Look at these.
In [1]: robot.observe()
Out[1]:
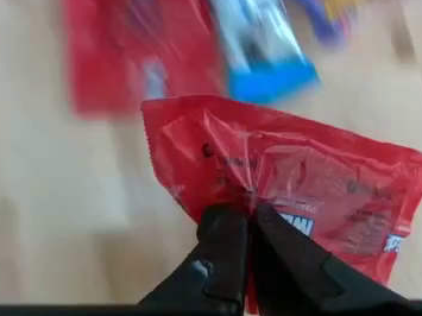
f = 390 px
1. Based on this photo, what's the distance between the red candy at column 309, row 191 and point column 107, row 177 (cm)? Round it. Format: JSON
{"value_cm": 8}
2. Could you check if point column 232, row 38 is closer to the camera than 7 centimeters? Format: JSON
{"value": false}
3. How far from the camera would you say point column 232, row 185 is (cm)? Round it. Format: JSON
{"value_cm": 10}
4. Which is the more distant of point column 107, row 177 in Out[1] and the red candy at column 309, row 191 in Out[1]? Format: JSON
{"value": "point column 107, row 177 in Out[1]"}
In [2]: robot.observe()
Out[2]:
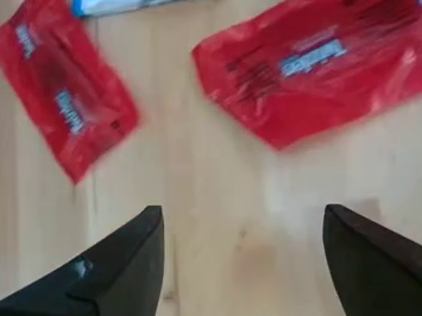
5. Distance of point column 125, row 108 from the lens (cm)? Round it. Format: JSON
{"value_cm": 19}
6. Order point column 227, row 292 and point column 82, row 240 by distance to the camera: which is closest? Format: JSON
{"value": "point column 227, row 292"}
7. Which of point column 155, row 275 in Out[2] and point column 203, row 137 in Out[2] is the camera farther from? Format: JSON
{"value": "point column 203, row 137 in Out[2]"}
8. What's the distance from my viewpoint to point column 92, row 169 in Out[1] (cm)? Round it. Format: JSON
{"value_cm": 16}
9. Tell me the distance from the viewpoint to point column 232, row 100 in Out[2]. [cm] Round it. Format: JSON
{"value_cm": 17}
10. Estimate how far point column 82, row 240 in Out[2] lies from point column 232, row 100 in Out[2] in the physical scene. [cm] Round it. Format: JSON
{"value_cm": 10}
